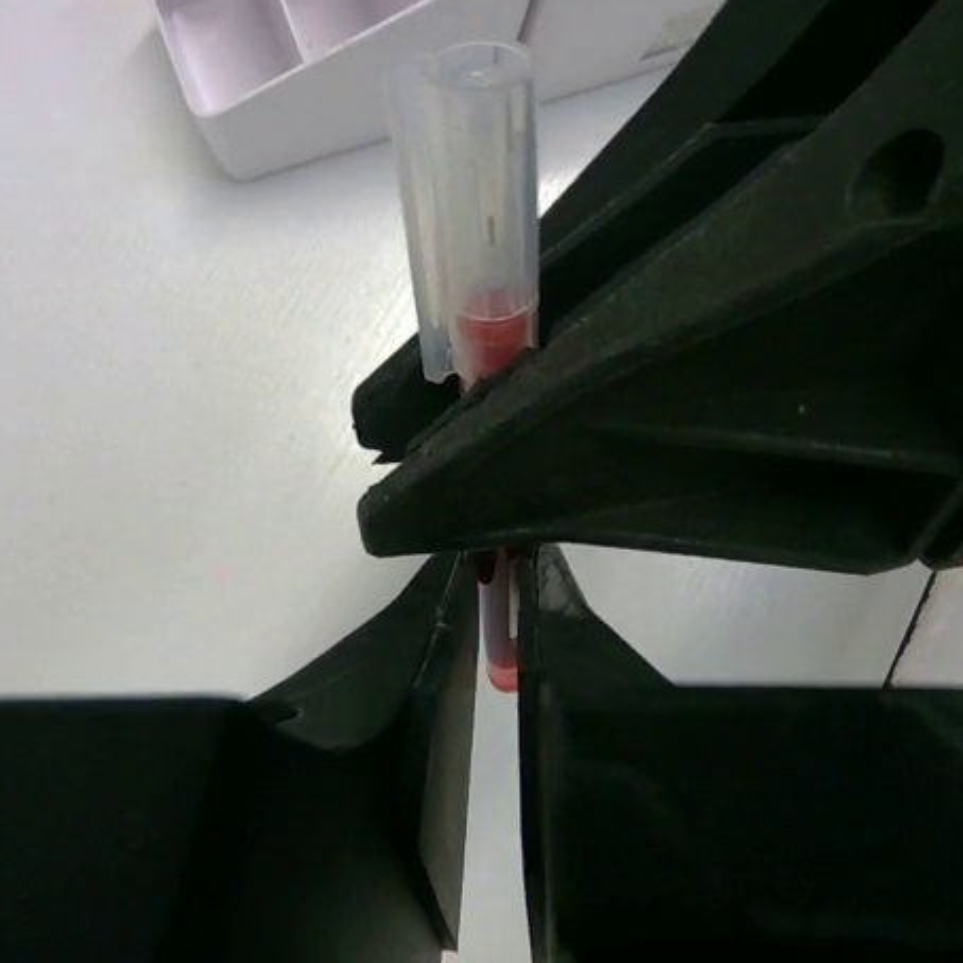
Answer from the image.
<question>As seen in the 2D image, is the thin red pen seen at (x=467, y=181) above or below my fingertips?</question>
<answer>In the 2D image, the thin red pen seen at (x=467, y=181) is above the fingertips.</answer>
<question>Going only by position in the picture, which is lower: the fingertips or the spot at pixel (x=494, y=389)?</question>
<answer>The fingertips are lower in the picture.</answer>
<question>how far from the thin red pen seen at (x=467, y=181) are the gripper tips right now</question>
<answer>Looks like 69 millimetres.</answer>
